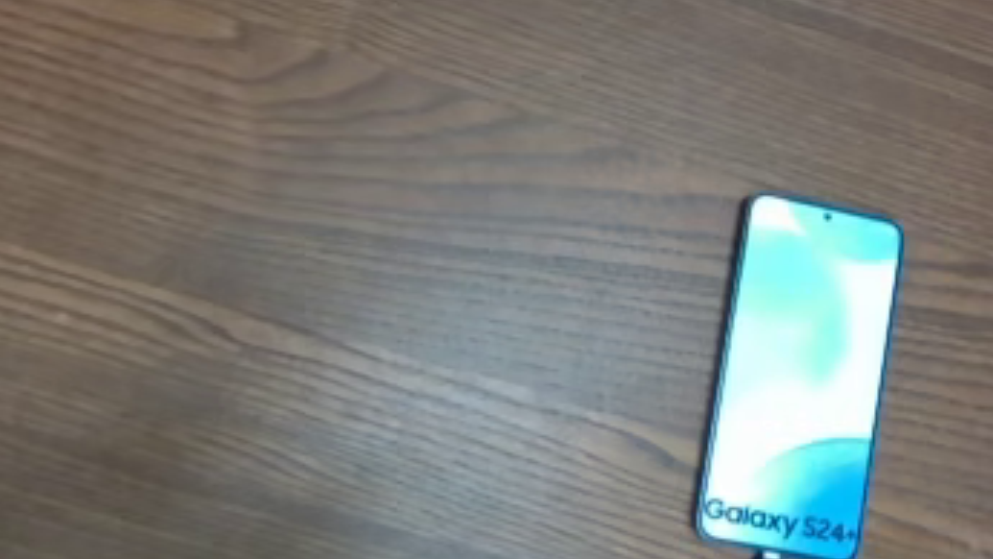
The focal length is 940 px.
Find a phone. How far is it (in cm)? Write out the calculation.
Pixel: (784, 482)
Endpoints: (774, 549), (829, 205)
Span in pixels = √((829 − 774)² + (549 − 205)²) = 348 px
Real span ≈ 15.6 cm
Depth = focal length × real span ÷ span in pixels = 940 × 15.6 ÷ 348 = 42.1 cm
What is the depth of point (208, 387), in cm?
39.6
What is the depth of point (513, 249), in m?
0.413
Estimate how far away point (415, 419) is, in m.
0.404
